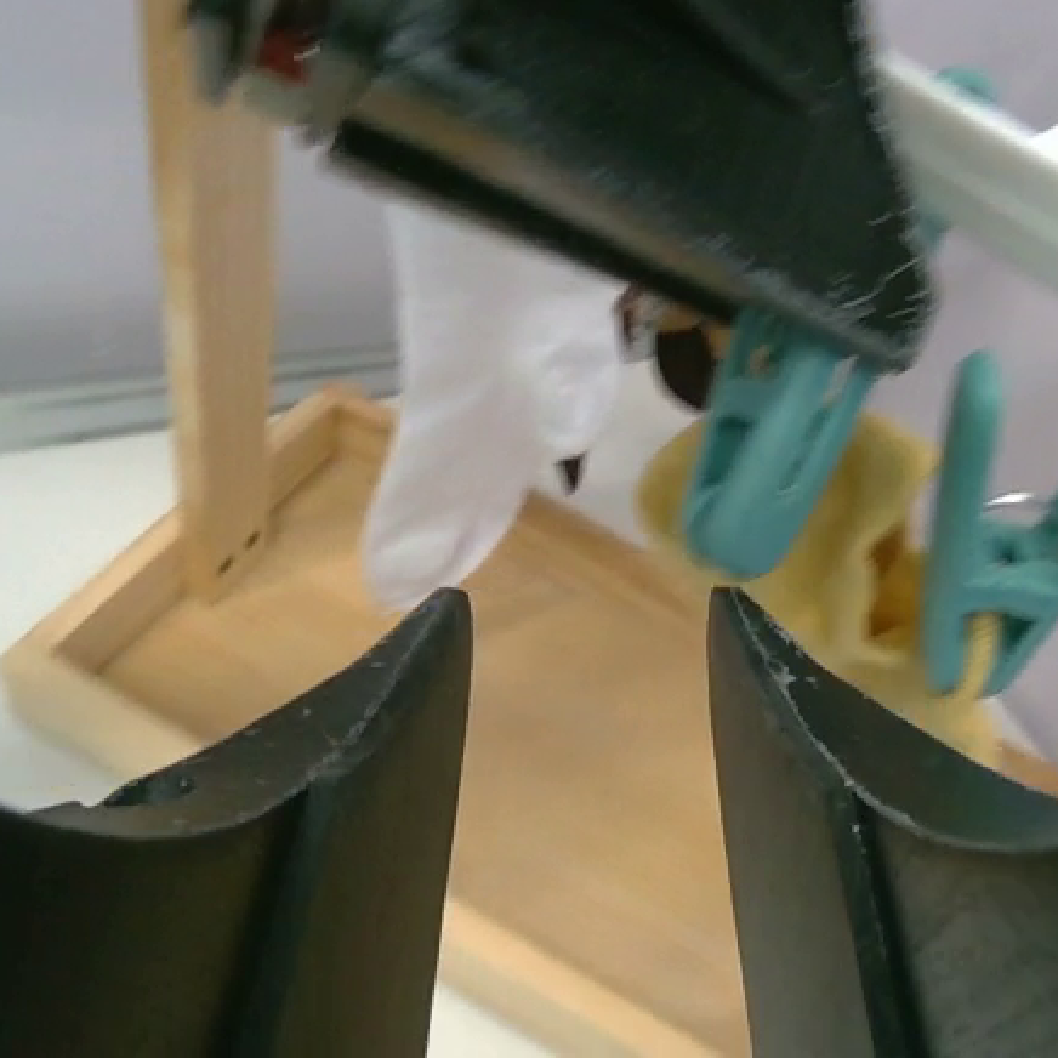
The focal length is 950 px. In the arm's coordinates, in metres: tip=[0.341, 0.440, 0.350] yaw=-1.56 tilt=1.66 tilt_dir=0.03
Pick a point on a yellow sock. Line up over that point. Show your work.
Yellow sock: pixel (872, 539)
Where the gripper would land: below the picture
Offset right in the picture ≈ 0.044 m
Offset up in the picture ≈ 0.013 m
Picture right, in the arm's axes = (cos(yaw), sin(yaw)) = (cos(-1.56), sin(-1.56)) = (0.011, -1.000)
Picture up, in the arm's axes = (-sin(yaw), cos(yaw)) = (1.000, 0.011)
Move = offset right * picture right + offset up * picture up = 0.044 * (0.011, -1.000) + 0.013 * (1.000, 0.011) = (0.013, -0.044) m
New position = tip + move = (0.341, 0.440) + (0.013, -0.044) = (0.354, 0.396) m
Distance to move = sqrt(0.013^2 + (-0.044)^2) = 0.046 m
Already lined up (within 0.02 m)? 0.046 >= 0.02, so no
